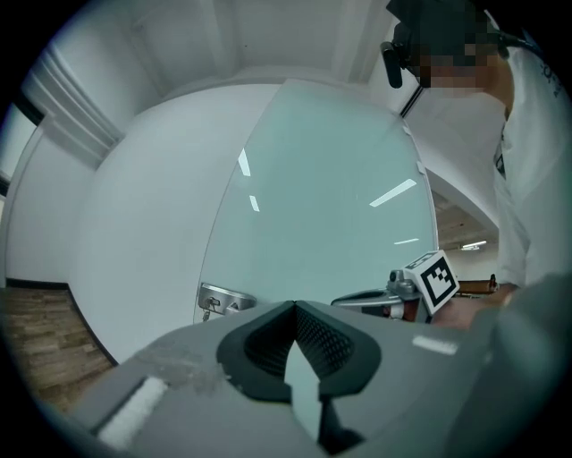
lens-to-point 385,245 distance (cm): 40.7
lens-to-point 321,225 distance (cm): 41.6
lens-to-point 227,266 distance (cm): 37.6
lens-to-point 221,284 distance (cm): 36.3
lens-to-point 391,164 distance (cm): 48.9
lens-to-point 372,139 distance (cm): 51.5
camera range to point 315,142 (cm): 49.1
